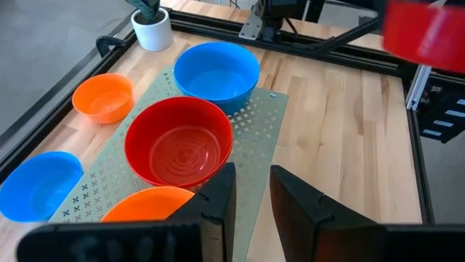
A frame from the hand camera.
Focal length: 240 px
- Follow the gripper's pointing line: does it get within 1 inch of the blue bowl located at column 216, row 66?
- No
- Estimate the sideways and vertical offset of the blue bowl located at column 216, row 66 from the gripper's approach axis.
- 3.9 centimeters to the left / 2.7 centimeters up
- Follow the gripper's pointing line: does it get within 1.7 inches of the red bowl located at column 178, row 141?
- No
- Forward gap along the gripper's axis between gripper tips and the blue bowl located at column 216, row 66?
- 29.2 centimeters
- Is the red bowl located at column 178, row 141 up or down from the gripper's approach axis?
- Down
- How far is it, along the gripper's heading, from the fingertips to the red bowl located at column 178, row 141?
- 18.9 centimeters
